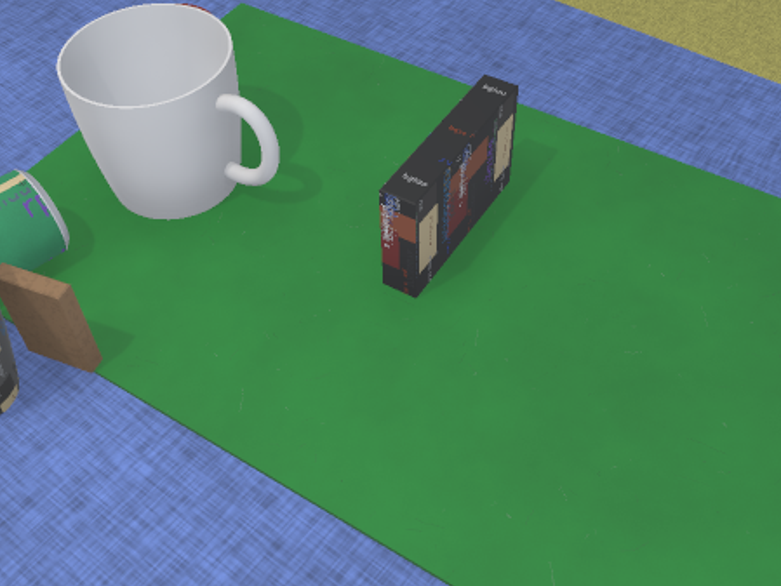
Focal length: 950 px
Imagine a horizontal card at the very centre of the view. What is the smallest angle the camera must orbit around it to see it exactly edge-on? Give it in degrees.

49

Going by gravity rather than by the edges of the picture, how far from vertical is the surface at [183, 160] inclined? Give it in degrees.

5

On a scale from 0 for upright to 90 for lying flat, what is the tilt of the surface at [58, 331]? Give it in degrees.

0

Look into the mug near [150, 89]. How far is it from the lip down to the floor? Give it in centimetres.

8.8

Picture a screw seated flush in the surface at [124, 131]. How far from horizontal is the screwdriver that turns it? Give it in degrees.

2

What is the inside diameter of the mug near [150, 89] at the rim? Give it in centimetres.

9.4

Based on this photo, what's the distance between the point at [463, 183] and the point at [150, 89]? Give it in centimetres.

21.8

